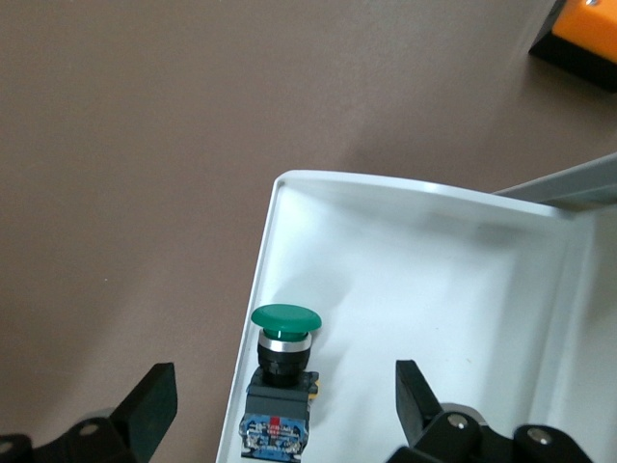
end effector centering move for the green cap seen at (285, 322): 0.1 inches to the left; 0.4 inches up
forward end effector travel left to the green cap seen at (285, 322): 1.2 inches
